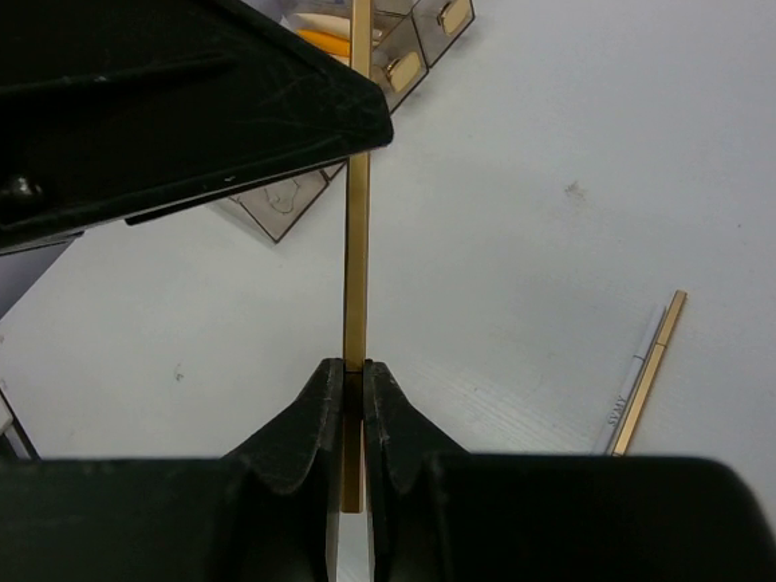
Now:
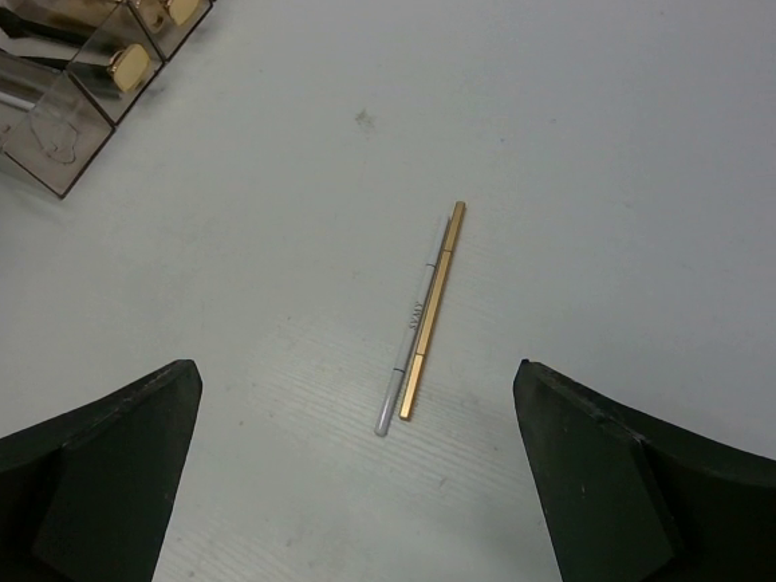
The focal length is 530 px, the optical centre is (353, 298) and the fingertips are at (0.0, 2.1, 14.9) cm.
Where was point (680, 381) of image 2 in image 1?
out of view
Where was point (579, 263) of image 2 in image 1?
out of view
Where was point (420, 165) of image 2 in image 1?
[635, 246]
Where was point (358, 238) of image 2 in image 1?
[557, 316]
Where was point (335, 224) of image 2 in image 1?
[533, 299]
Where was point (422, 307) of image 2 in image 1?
[625, 403]
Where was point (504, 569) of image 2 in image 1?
out of view
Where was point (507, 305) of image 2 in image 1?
[732, 417]
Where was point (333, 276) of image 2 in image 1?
[526, 353]
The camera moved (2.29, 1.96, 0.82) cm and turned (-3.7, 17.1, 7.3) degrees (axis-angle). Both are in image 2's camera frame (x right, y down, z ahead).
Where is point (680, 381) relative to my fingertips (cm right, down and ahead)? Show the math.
Match in image 1: out of view, so can't triangulate
Depth ≈ 29.3 cm
Right of the camera ≈ 18.3 cm
Down from the camera ≈ 4.6 cm
Offset = (right, down, depth) - fingertips = (18.3, 4.6, 29.3) - (0.0, 2.1, 14.9) = (18.3, 2.5, 14.4) cm
Would the fingertips close on that exact spot? no
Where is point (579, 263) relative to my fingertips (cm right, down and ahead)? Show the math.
Match in image 1: out of view, so can't triangulate
Depth ≈ 33.1 cm
Right of the camera ≈ 14.3 cm
Down from the camera ≈ -2.2 cm
Offset = (right, down, depth) - fingertips = (14.3, -2.2, 33.1) - (0.0, 2.1, 14.9) = (14.3, -4.3, 18.2) cm
Would the fingertips close on that exact spot? no
